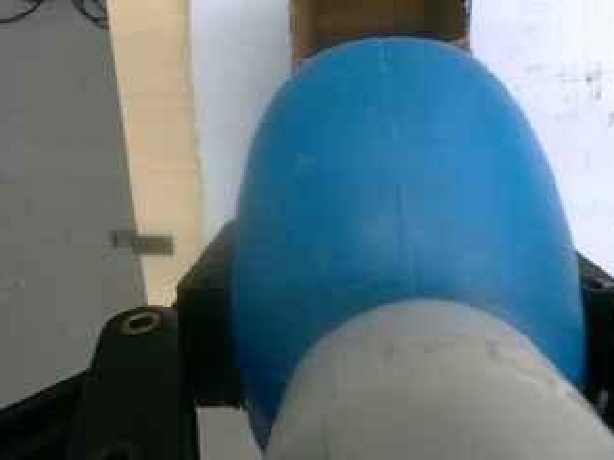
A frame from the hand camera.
**Question:** please estimate depth for the point at (160, 54)
Round it. Tell me briefly.
**Answer:** Approximately 42 centimeters.

**Question:** Quick one: depth of the point at (6, 31)? Round it. Tell me briefly.
**Answer:** Close to 113 centimeters.

**Question:** I'd like the distance from the camera to the point at (547, 154). Round it. Tell me briefly.
**Answer:** Estimated at 38 centimeters.

